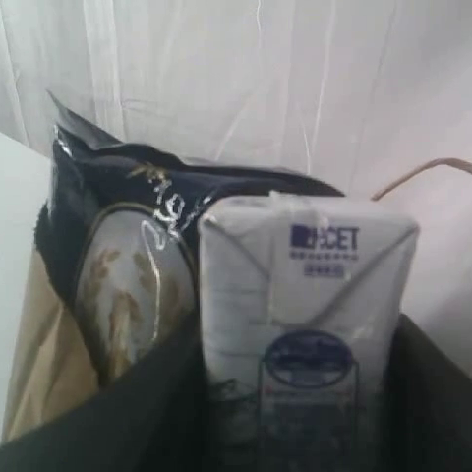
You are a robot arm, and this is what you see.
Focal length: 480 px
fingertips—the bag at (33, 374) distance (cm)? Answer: 8.7
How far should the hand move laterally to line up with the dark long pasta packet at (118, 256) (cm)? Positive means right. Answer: -4.8
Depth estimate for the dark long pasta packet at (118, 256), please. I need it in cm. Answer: 12.9
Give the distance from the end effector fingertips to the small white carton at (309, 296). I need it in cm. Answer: 4.2
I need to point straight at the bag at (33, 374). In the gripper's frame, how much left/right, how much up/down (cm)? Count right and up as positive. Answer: (-8.0, -2.5)
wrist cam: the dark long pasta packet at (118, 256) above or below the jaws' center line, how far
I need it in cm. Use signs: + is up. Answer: 1.6
